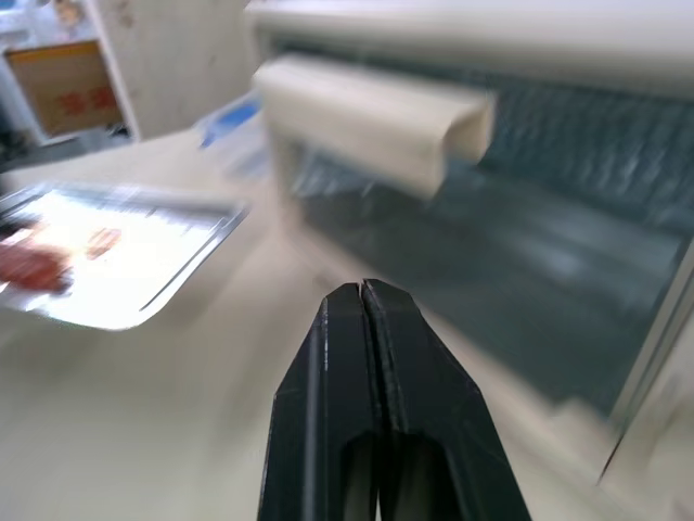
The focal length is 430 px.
[INFO] distance from camera to the point at [388, 332]: 2.8 in
[INFO] distance from camera to the point at [646, 497]: 7.3 in
[INFO] closer to camera (the point at [686, 313] vs the point at [614, 474]): the point at [686, 313]
[INFO] Euclidean the point at [618, 472]–the point at [686, 313]: 3.6 in
[INFO] depth at the point at [532, 436]: 8.4 in
